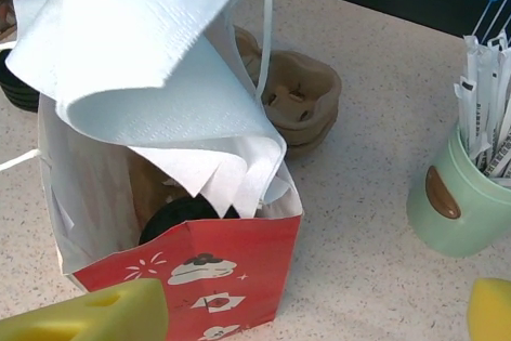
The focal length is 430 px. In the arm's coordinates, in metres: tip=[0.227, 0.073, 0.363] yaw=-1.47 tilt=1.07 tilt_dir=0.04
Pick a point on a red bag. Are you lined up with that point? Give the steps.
Red bag: at (223, 282)
Spot straight below the gripper: below the picture
Gap right in the picture ≈ -0.039 m
Gap up in the picture ≈ 0.055 m
Picture right, in the arm's axes = (cos(yaw), sin(yaw)) = (cos(-1.47), sin(-1.47)) = (0.101, -0.995)
Picture up, in the arm's axes = (-sin(yaw), cos(yaw)) = (0.995, 0.101)
Move = gap right × picture right + gap up × picture up = -0.039 × (0.101, -0.995) + 0.055 × (0.995, 0.101) = (0.051, 0.044) m
Goal = tip + move = (0.227, 0.073) + (0.051, 0.044) = (0.278, 0.117) m
Distance to move = √(0.051² + 0.044²) = 0.067 m
Lined up (within 0.02 m)? 0.067 ≥ 0.02, so no
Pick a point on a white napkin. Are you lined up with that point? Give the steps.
White napkin: at (147, 62)
Spot straight below the gripper: below the picture
Gap right in the picture ≈ -0.047 m
Gap up in the picture ≈ 0.061 m
Picture right, in the arm's axes = (cos(yaw), sin(yaw)) = (cos(-1.47), sin(-1.47)) = (0.101, -0.995)
Picture up, in the arm's axes = (-sin(yaw), cos(yaw)) = (0.995, 0.101)
Move = gap right × picture right + gap up × picture up = -0.047 × (0.101, -0.995) + 0.061 × (0.995, 0.101) = (0.056, 0.053) m
Goal = tip + move = (0.227, 0.073) + (0.056, 0.053) = (0.283, 0.126) m
Distance to move = √(0.056² + 0.053²) = 0.077 m
Lined up (within 0.02 m)? 0.077 ≥ 0.02, so no
